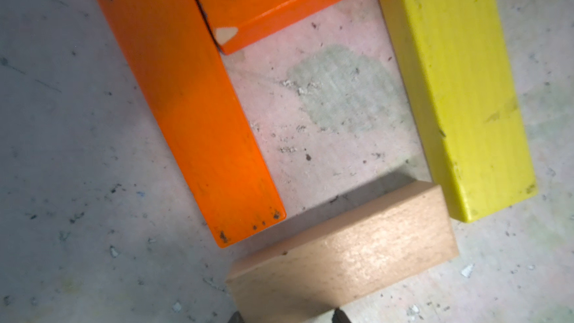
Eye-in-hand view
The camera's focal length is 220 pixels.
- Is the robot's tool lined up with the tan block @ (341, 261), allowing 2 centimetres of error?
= No
